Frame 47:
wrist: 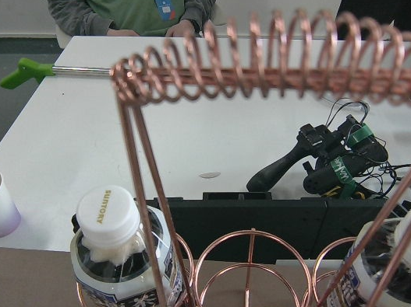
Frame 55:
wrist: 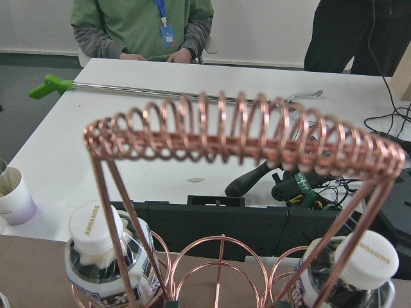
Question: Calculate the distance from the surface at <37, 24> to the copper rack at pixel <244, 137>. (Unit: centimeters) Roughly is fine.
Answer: 264

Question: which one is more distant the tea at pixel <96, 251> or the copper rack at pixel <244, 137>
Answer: tea

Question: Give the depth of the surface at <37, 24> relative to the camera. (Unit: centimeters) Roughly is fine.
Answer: 219

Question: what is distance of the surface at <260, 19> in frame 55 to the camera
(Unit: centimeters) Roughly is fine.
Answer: 204

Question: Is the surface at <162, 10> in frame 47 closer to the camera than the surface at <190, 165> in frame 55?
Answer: No

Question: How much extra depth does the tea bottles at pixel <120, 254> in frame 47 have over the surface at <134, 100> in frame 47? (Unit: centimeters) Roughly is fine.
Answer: 11

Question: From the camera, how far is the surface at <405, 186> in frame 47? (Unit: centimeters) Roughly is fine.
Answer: 13

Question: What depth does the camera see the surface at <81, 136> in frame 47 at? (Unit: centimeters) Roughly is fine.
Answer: 70

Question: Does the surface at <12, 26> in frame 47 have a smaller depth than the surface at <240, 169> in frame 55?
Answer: No

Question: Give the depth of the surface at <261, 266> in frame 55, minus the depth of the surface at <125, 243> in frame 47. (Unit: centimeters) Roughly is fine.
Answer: 8

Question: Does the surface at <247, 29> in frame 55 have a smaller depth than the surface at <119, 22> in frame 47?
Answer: No

